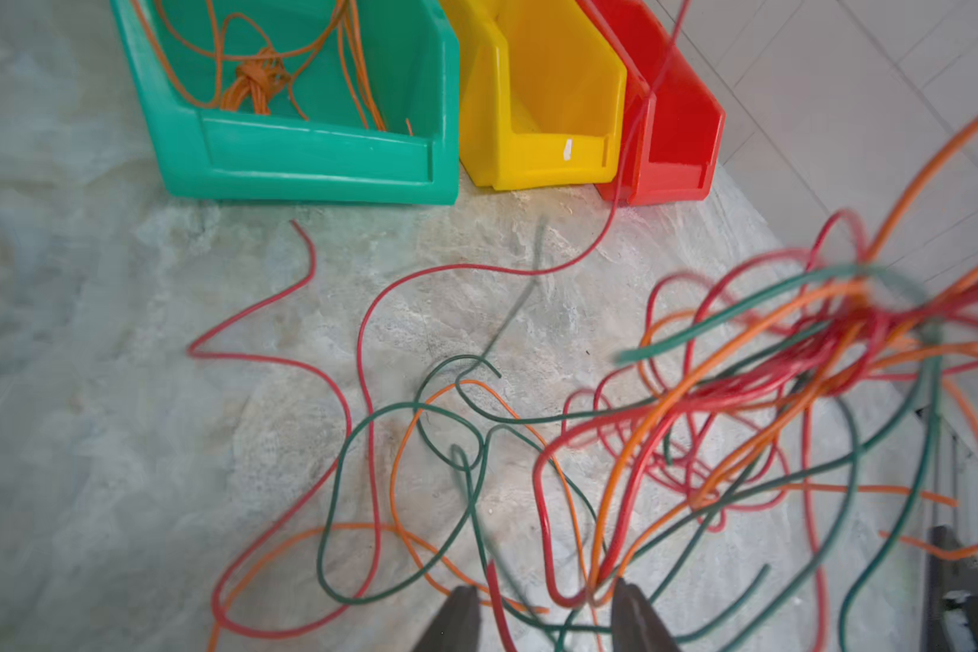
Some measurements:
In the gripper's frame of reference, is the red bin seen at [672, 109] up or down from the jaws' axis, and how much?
Up by 12.6 cm.

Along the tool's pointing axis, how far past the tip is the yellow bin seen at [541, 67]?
31.8 cm.

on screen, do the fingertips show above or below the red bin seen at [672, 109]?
Below.

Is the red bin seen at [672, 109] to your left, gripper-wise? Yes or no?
No.

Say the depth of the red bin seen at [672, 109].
36.9 cm.

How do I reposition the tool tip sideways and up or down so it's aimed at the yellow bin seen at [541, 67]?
Left by 0.5 cm; up by 14.8 cm.

